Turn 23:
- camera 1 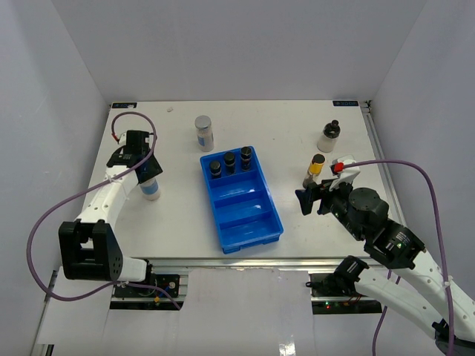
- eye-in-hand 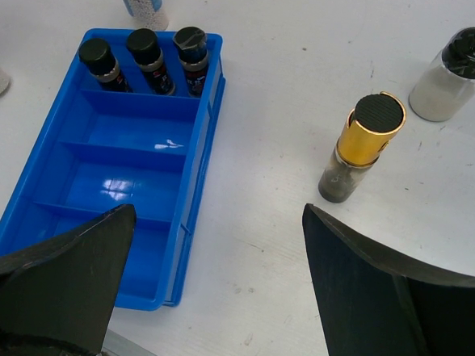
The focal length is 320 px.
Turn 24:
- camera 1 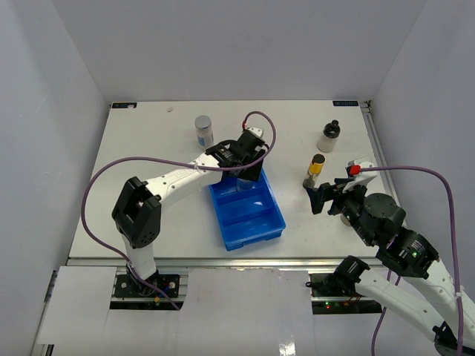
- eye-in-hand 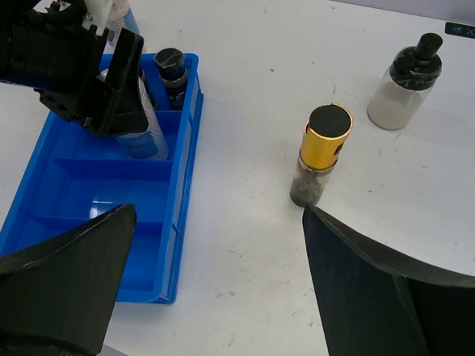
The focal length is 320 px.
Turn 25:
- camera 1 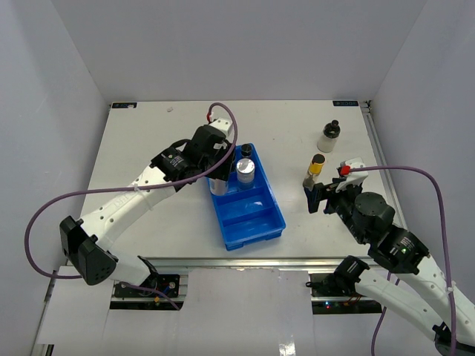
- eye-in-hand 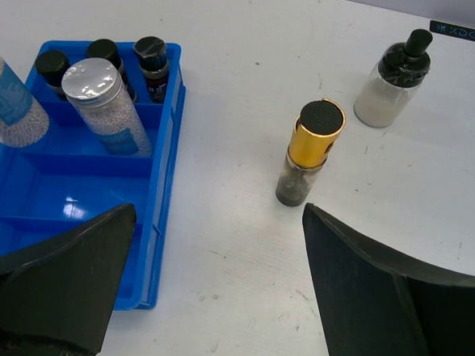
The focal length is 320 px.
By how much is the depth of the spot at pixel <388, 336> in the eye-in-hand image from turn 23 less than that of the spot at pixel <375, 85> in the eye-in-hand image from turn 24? 459 mm
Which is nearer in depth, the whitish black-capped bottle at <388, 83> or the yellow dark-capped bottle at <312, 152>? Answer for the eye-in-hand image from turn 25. The yellow dark-capped bottle
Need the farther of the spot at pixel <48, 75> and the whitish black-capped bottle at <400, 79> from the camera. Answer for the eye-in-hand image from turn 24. The whitish black-capped bottle at <400, 79>
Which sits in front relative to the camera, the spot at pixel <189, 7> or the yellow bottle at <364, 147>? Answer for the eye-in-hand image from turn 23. The yellow bottle at <364, 147>
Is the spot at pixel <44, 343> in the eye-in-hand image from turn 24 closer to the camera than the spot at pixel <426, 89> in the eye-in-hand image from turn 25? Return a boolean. True
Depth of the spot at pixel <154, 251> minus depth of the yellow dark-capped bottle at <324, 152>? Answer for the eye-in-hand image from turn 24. Around 103 mm
